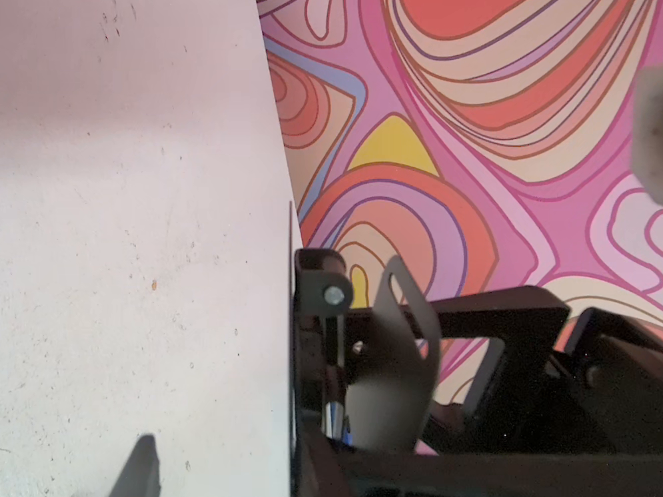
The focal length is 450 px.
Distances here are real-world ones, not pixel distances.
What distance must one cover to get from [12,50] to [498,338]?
29.0 centimetres

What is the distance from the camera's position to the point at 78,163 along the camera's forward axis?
272 mm

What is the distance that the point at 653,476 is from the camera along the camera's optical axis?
0.356ft

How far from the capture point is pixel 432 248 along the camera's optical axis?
2.112 feet

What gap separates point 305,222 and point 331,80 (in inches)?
7.77

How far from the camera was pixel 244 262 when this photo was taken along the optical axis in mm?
475

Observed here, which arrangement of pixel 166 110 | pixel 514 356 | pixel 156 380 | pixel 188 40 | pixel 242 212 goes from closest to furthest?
pixel 514 356 → pixel 156 380 → pixel 166 110 → pixel 188 40 → pixel 242 212

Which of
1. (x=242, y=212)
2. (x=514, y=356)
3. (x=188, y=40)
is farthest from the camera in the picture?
(x=242, y=212)

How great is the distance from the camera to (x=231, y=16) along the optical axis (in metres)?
0.513

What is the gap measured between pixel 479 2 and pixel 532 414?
0.524 metres

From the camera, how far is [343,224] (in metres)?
0.674

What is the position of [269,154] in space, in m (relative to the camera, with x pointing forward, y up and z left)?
(0.566, 0.113, 0.080)

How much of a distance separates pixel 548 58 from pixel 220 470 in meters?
0.538

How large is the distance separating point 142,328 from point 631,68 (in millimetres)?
555

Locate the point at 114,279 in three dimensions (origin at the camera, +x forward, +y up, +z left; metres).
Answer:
(0.295, -0.022, 0.153)

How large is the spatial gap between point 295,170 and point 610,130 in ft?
1.190

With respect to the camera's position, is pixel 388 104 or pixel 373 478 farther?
pixel 388 104

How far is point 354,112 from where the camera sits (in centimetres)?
64.2

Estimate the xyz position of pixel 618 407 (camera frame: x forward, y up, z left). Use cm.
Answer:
(15.9, -4.1, -7.8)

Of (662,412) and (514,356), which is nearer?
(662,412)

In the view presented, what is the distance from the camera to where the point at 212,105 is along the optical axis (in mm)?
448

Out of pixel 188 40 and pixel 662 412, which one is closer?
pixel 662 412

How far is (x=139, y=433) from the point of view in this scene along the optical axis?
305 mm
